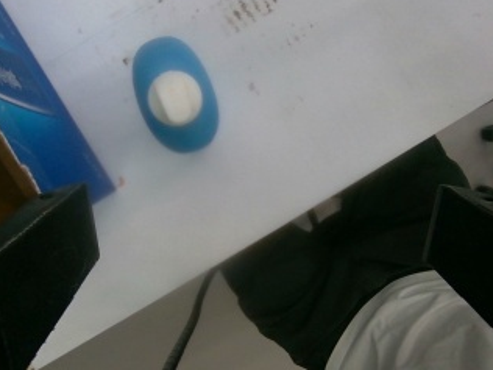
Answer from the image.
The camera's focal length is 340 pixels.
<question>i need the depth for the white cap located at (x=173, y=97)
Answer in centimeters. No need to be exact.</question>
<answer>20 centimeters</answer>
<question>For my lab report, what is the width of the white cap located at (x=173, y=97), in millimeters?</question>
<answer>32 millimeters</answer>
